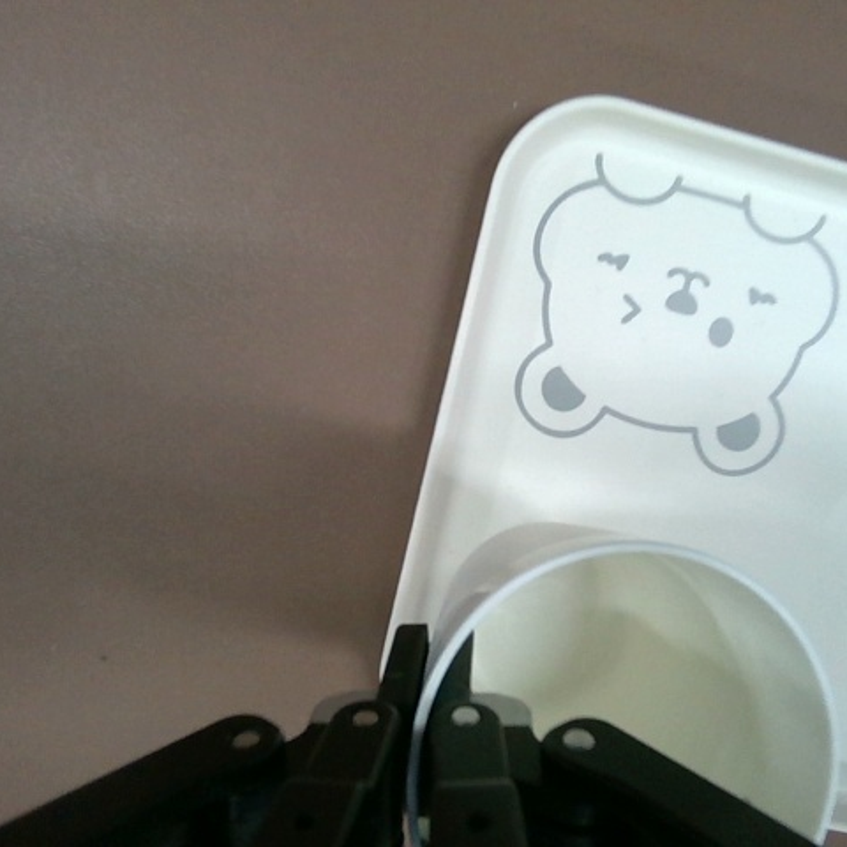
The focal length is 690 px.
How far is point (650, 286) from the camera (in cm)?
22.2
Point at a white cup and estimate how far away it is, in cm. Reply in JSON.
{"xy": [636, 634], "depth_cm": 18.9}
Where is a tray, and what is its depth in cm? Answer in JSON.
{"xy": [742, 348], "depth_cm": 22.7}
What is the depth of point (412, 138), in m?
0.214
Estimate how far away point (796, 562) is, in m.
0.241
